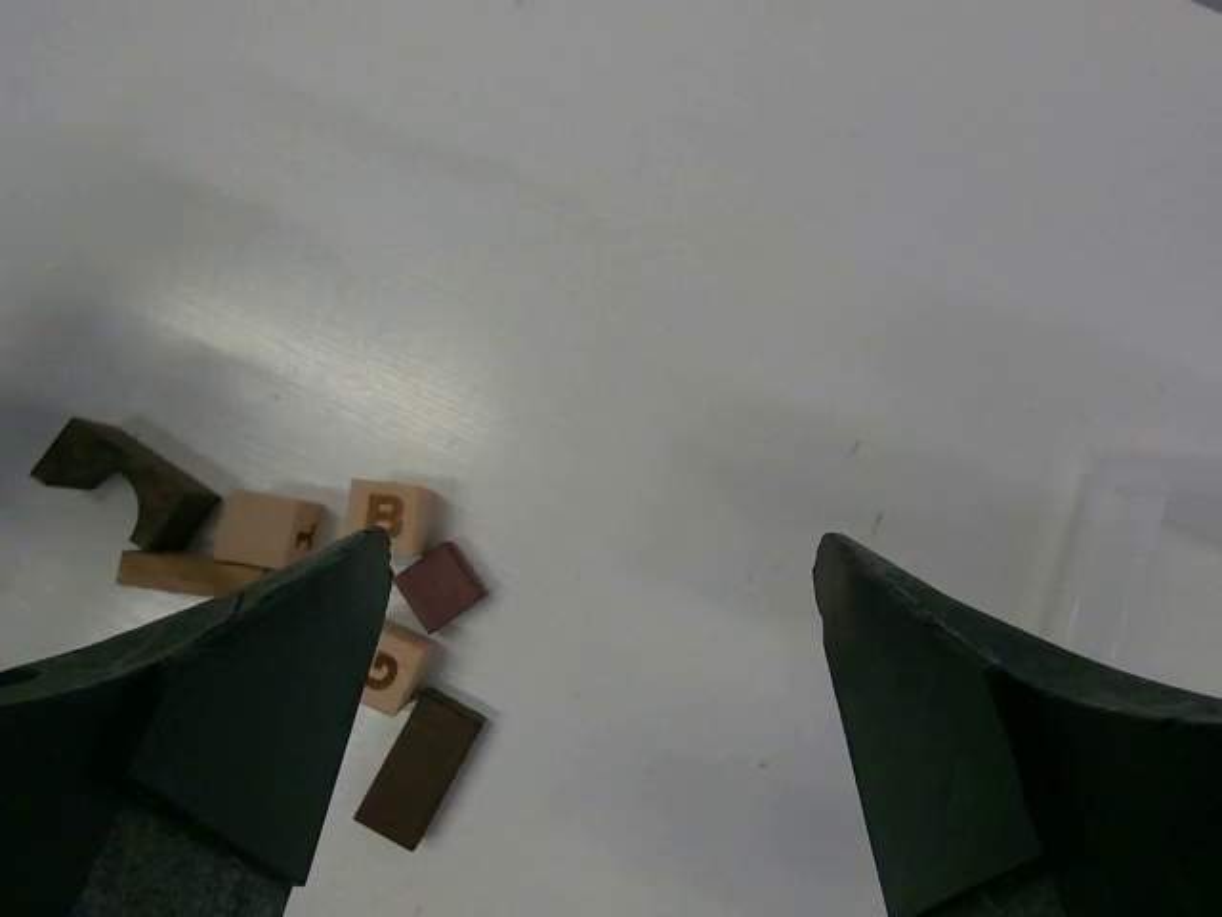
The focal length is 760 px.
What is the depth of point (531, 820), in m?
0.330
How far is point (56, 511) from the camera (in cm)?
33.3
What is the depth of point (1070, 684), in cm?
7.5
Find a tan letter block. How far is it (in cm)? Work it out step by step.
Position in the image: (386, 512)
Edges: (347, 504), (433, 529)
Span in the image = √((433 − 347)² + (529 − 504)²) = 90 px
True span ≈ 3.7 cm
Distance from the camera = focal length × true span / span in the image = 760 × 3.7 / 90 = 31.2 cm
